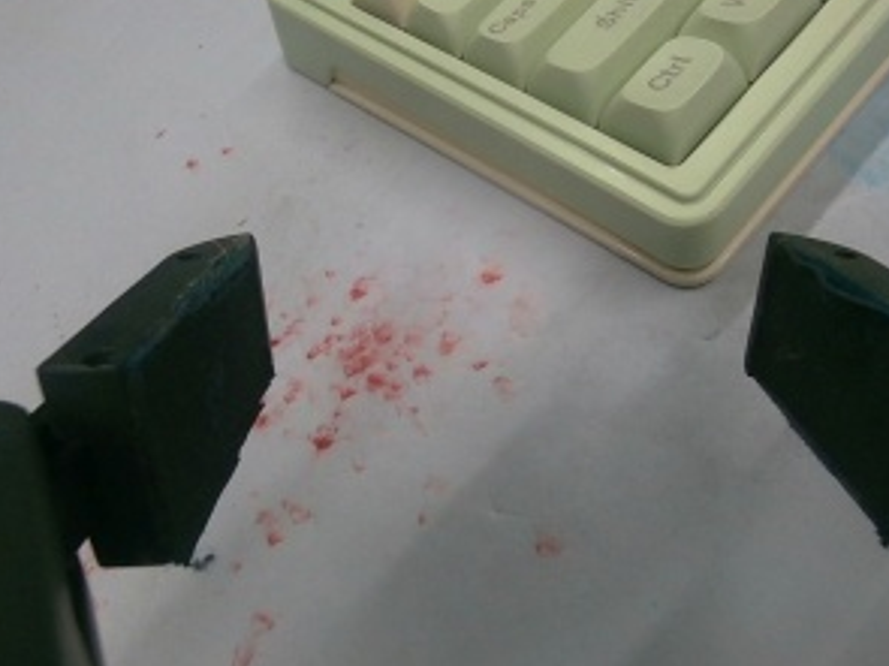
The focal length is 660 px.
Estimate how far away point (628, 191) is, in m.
0.119
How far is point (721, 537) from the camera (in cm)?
10.7
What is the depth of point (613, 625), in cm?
10.6
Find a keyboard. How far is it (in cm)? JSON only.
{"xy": [637, 82], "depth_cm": 11.9}
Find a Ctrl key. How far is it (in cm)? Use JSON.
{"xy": [682, 91], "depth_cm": 11.5}
